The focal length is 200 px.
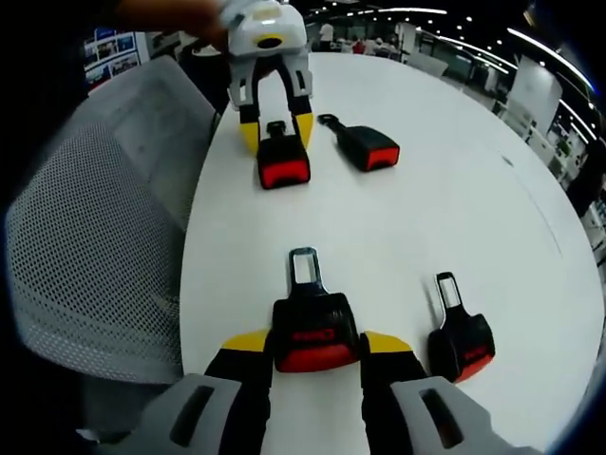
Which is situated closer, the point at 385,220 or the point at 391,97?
the point at 385,220

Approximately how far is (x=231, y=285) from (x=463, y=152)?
42.2cm

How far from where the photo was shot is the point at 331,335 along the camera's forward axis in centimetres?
10.1

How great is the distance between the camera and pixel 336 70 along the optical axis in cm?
58.6

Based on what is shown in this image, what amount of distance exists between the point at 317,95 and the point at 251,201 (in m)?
0.342

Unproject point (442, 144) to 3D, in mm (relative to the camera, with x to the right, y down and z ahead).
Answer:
(248, -152, 277)

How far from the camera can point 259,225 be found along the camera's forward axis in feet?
0.609

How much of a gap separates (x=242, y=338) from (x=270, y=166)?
0.151 m

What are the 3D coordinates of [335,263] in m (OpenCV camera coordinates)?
(0.027, 0.029, 0.161)

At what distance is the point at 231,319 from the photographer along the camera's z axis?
0.137 meters

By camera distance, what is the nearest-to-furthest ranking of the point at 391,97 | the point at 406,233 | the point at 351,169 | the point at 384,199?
the point at 406,233 < the point at 384,199 < the point at 351,169 < the point at 391,97

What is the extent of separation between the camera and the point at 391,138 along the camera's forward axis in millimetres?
275

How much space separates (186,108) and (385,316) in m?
0.435

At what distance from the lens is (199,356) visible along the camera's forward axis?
0.387 ft

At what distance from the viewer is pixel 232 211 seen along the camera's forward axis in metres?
0.197

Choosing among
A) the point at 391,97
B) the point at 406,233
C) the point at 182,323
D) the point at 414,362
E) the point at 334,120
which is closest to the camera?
the point at 414,362

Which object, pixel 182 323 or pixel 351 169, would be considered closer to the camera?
pixel 182 323

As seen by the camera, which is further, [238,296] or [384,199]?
[384,199]

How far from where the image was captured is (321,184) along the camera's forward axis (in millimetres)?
214

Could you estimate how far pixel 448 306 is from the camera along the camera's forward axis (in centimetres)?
12.9

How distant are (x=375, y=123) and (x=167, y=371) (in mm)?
431

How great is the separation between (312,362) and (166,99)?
418 millimetres

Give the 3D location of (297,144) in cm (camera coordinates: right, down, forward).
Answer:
(-0.6, -9.0, 20.8)
